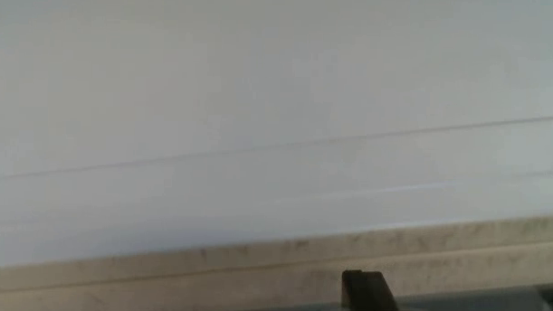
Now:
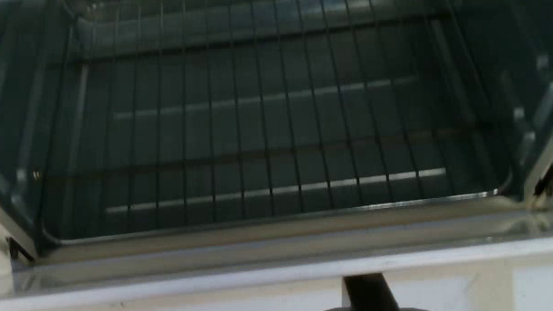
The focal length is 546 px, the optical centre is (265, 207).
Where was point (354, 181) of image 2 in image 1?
out of view
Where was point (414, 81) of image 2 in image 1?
hidden
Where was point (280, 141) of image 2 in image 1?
out of view
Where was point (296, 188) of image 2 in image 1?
out of view
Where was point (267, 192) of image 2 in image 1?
out of view
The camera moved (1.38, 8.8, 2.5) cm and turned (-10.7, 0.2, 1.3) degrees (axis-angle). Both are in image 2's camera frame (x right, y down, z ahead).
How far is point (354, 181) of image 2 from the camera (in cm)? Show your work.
In image 1: out of view, so can't triangulate
Estimated depth ≈ 47.9 cm
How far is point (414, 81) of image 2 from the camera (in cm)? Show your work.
In image 1: hidden, so can't triangulate
Estimated depth ≈ 53.0 cm
